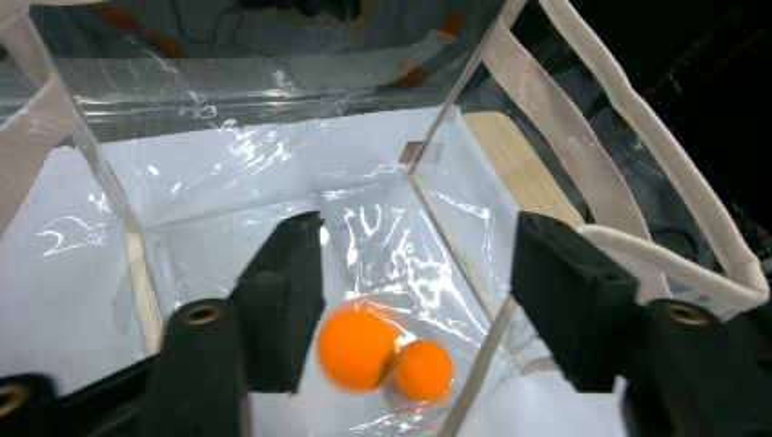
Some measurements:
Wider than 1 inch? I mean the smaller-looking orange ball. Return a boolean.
true
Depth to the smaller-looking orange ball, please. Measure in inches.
10.3
